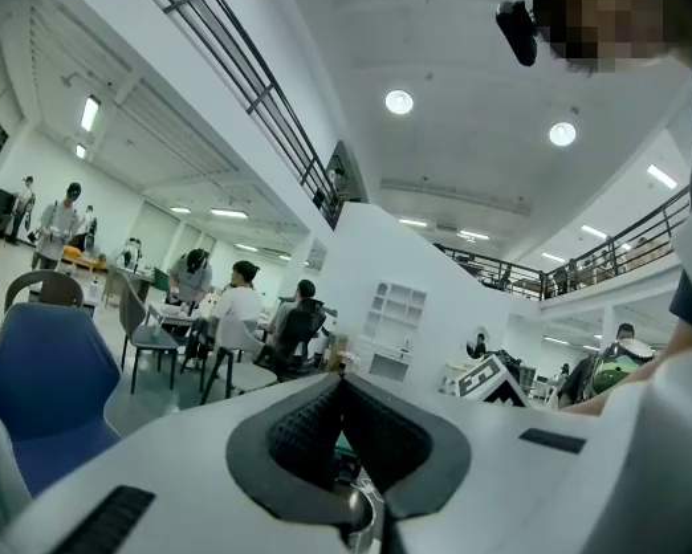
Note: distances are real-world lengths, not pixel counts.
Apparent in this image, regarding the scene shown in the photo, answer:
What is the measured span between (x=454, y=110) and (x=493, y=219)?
15.801 ft

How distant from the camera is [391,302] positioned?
419.0 centimetres

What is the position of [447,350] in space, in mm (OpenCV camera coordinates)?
(2038, 1474, 3665)

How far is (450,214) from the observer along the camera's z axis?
761.1cm

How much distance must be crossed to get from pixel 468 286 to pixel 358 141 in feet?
15.664

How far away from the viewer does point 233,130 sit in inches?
73.76

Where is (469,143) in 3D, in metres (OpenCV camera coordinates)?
(3.389, -3.630, 4.404)

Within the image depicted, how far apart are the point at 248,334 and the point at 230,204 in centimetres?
402.3

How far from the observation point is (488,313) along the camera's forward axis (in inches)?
146.89

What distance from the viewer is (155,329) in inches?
49.43

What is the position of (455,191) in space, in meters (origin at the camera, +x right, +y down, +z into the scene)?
(3.921, -3.063, 6.402)

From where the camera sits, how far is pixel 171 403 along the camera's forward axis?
1.155 metres

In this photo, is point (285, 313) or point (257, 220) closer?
point (285, 313)

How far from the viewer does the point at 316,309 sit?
2387 mm

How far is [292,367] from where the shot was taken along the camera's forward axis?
2366mm

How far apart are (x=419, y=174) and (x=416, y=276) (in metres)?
4.175

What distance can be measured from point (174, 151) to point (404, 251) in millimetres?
4977

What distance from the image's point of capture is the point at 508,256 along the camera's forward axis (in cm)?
767.6

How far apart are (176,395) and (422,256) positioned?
183.36 inches

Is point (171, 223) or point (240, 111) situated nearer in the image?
point (240, 111)

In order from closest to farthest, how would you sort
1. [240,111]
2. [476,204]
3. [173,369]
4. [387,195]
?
[173,369] < [240,111] < [476,204] < [387,195]

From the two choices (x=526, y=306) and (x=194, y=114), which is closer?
(x=194, y=114)

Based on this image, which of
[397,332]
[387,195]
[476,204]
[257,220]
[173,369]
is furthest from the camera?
[387,195]
